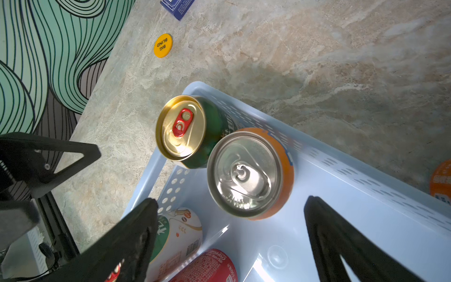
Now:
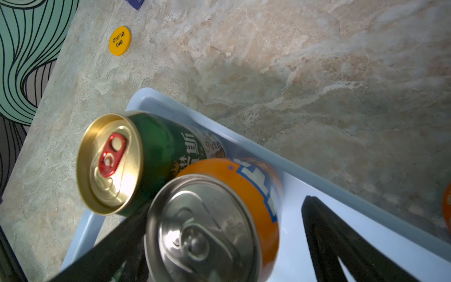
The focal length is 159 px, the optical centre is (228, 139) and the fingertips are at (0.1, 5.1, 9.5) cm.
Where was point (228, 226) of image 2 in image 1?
[262, 163]
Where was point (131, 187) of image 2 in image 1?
[196, 143]
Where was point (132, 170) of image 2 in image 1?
[197, 132]
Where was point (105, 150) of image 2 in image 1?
[177, 119]
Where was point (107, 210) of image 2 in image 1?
[177, 158]
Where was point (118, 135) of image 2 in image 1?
[187, 110]
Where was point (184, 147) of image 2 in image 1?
[227, 123]
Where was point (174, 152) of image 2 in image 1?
[222, 125]
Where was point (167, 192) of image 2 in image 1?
[223, 143]
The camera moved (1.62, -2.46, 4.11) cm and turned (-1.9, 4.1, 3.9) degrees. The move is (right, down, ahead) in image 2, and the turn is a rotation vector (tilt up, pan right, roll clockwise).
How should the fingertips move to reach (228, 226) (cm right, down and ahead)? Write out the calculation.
Match in image 1: (262, 163)
Lens distortion: small
Without the rotation = (262, 163) rotated by (1.9, -4.1, -3.9) degrees = (251, 155)
Parallax in y = 155 − 226 = -71 px
Pixels from centre = 155 − 139 = 16 px
Depth = (focal length × move down − pixels from centre × move ahead) / parallax = (159 × (-2.46) − 16 × 4.11) / (-71) = (-391.14 − 65.76) / (-71) = -456.9 / (-71) = 6.4 cm
Right of the camera ≈ 0.0 cm
Down from the camera ≈ 3.3 cm
From the fingertips = (right, down, depth) − fingertips = (0.0, 3.3, 6.4) − (0.1, 5.1, 9.5) = (-0.1, -1.8, -3.1) cm
Between the fingers? no
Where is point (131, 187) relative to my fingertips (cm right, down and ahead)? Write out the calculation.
Match in image 1: (196, 143)
Lens distortion: small
Without the rotation = (196, 143) rotated by (1.9, -4.1, -3.9) degrees = (184, 140)
Parallax in x = 184 − 131 = 53 px
Pixels from centre = 184 − 228 = -44 px
Depth = (focal length × move right − pixels from centre × move ahead) / parallax = (159 × 1.62 − (-44) × 4.11) / 53 = (257.58 − (-180.84)) / 53 = 438.42 / 53 = 8.3 cm
Right of the camera = (x − centre x) × depth / focal length = (131 − 228) × 8.3 / 159 = -5.1 cm
Down from the camera = (y − centre y) × depth / focal length = (187 − 139) × 8.3 / 159 = 2.5 cm
From the fingertips = (right, down, depth) − fingertips = (-5.1, 2.5, 8.3) − (0.1, 5.1, 9.5) = (-5.2, -2.6, -1.2) cm
Between the fingers? no
